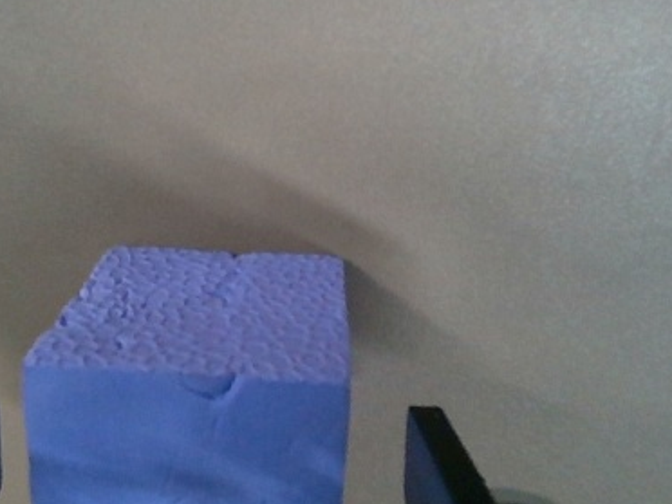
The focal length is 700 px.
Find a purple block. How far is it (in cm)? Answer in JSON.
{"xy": [188, 383], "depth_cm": 12.4}
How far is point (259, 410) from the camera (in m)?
0.12
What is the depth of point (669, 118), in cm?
15.6
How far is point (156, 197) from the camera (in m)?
0.17
